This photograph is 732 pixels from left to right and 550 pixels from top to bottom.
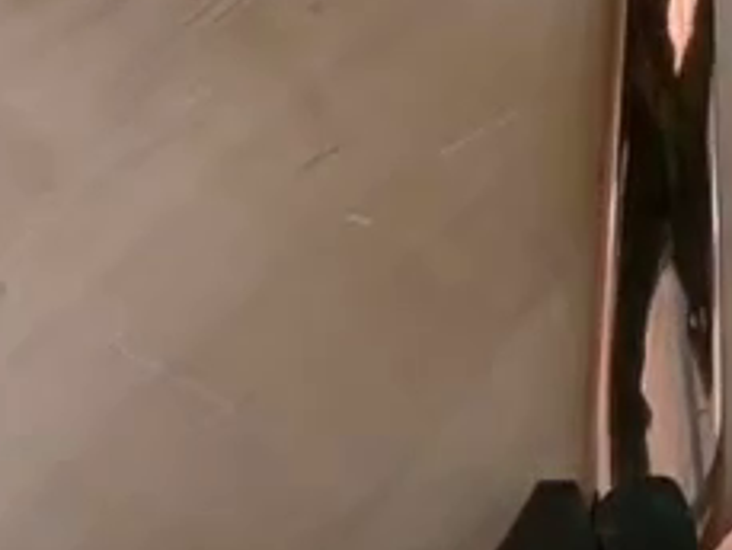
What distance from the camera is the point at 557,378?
12.2 cm

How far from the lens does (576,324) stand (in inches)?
4.91

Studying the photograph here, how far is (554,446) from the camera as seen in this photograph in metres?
0.119

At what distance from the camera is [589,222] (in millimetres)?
129

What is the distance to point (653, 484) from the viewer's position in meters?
0.099
